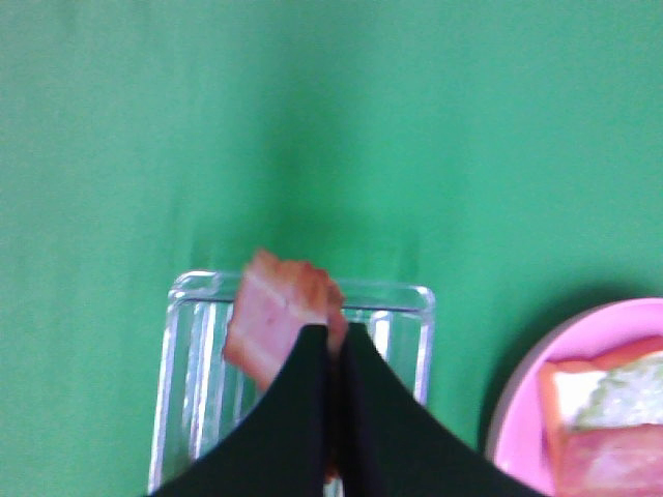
Could you tell me how far apart the spot at pixel (343, 218) and the spot at pixel (339, 115) really are? [cm] Answer: 6.1 cm
The spot at pixel (357, 397) or the spot at pixel (415, 98): which one is farther away from the camera? Answer: the spot at pixel (415, 98)
what depth is the spot at pixel (339, 115) at
[cm] Answer: 30.0 cm
Going by depth from the camera, is the spot at pixel (343, 218) the nearer one relative to the spot at pixel (228, 452)? Return a boolean. Answer: false
What distance is the spot at pixel (544, 84) from the camera at? [cm] Answer: 32.3 cm
If you stretched a string from the spot at pixel (357, 397) straight to the spot at pixel (606, 181), how long would it be? [cm] Answer: 31.2 cm
depth from camera for the spot at pixel (606, 181)
[cm] Answer: 33.6 cm
